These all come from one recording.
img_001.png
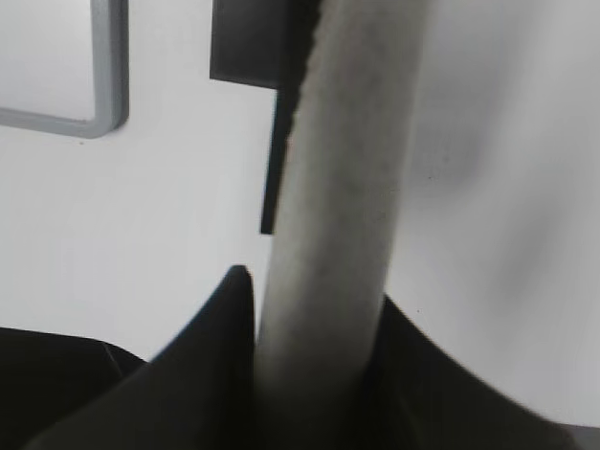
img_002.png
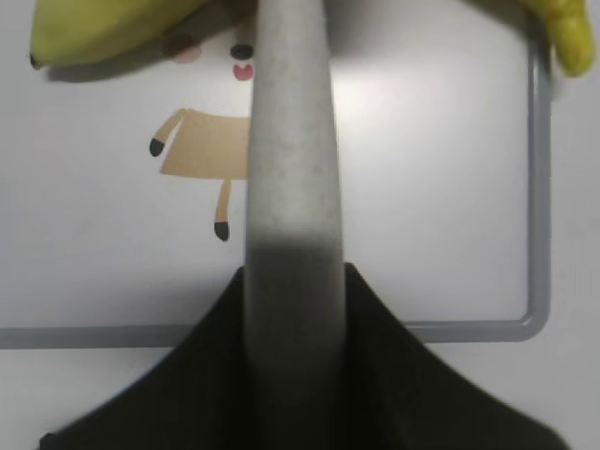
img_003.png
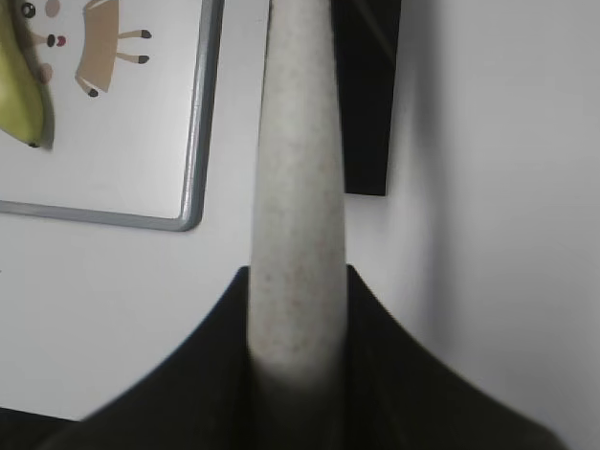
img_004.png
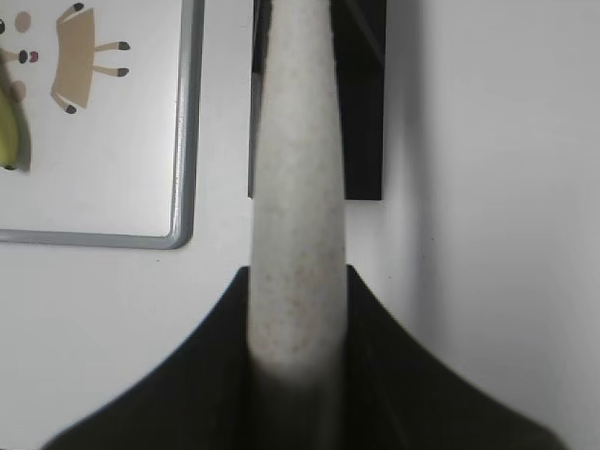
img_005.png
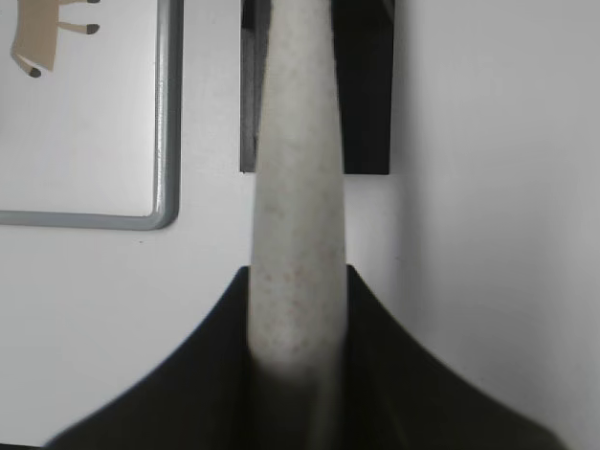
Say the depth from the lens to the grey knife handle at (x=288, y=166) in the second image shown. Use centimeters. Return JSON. {"answer_cm": 8.7}
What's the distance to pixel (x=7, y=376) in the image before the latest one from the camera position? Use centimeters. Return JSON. {"answer_cm": 29.9}
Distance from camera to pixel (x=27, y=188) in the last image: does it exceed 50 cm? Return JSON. {"answer": false}
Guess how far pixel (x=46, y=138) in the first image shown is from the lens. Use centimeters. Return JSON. {"answer_cm": 20.9}
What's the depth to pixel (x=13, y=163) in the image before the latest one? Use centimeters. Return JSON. {"answer_cm": 28.0}
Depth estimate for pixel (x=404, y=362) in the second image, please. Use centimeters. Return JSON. {"answer_cm": 7.5}
